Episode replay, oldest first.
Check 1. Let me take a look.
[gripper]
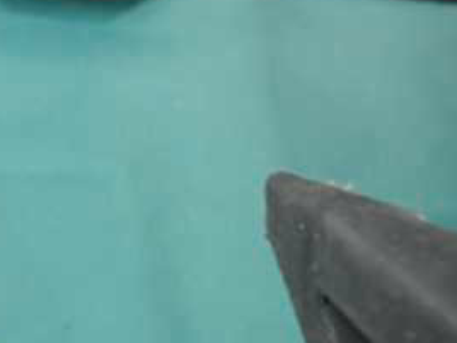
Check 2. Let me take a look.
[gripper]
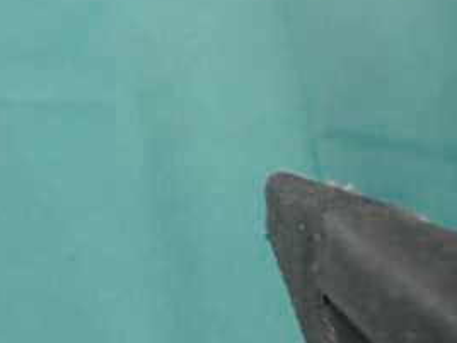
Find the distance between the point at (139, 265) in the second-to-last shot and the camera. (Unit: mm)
approx. 538 millimetres
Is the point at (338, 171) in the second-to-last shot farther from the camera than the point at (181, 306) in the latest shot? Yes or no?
yes
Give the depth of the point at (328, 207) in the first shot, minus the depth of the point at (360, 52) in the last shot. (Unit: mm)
-512 millimetres
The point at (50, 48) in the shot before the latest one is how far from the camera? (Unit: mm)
approx. 670 millimetres
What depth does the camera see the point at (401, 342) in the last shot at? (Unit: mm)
approx. 110 millimetres
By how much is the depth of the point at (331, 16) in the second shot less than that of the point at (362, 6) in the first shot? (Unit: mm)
107 millimetres
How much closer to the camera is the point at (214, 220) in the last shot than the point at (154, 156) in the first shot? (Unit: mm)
84 millimetres
